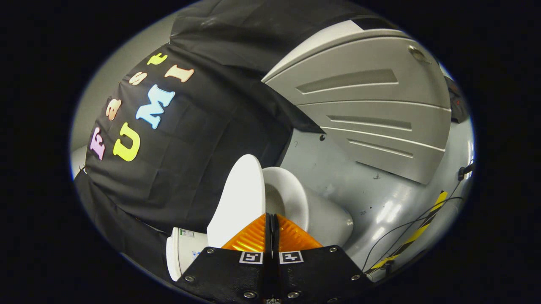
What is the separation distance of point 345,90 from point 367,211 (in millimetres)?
539

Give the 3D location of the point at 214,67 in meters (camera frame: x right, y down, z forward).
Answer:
(-0.507, -0.887, 0.847)

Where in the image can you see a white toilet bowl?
(329, 219)

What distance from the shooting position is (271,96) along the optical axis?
102.4 cm

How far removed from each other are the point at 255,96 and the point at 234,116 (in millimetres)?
273

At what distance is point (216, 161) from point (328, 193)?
0.831 m

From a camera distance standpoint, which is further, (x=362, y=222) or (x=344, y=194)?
(x=344, y=194)

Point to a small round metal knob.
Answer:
(418, 54)

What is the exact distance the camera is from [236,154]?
3.492 feet

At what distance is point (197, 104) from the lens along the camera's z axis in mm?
930

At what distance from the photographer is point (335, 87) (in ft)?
0.598

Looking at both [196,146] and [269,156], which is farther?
[269,156]

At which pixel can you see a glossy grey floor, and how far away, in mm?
[337, 169], 661 mm

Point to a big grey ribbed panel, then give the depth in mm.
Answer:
(372,109), 174 mm

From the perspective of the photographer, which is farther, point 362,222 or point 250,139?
point 250,139

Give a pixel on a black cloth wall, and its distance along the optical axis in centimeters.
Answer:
(203, 139), 97.2 centimeters

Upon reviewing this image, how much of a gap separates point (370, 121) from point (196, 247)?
2.223ft

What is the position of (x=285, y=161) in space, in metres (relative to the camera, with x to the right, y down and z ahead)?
(0.093, 0.030, 1.044)

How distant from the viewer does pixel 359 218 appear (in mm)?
448

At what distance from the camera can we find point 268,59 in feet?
2.267

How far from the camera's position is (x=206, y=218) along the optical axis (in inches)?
36.92

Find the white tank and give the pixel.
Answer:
(184, 253)

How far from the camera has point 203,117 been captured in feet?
3.159
